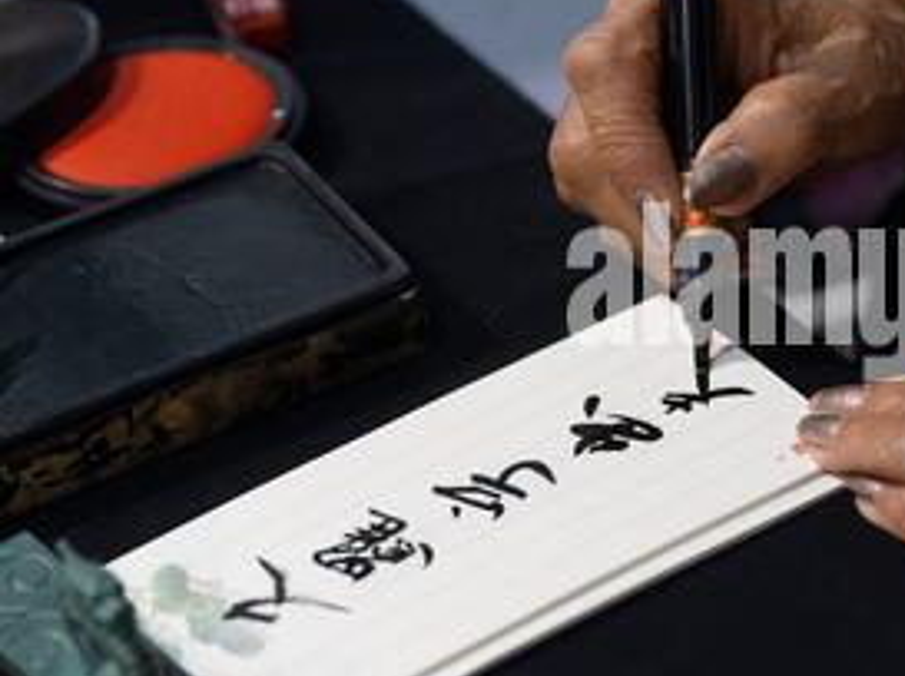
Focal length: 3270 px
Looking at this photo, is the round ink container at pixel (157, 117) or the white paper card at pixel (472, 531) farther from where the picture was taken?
the round ink container
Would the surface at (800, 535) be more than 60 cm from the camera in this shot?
yes
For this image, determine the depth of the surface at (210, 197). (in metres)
0.898 m
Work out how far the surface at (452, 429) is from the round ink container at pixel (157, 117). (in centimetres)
17.6 cm
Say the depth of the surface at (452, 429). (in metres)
0.854 m
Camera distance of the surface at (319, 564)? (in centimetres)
81.5 cm
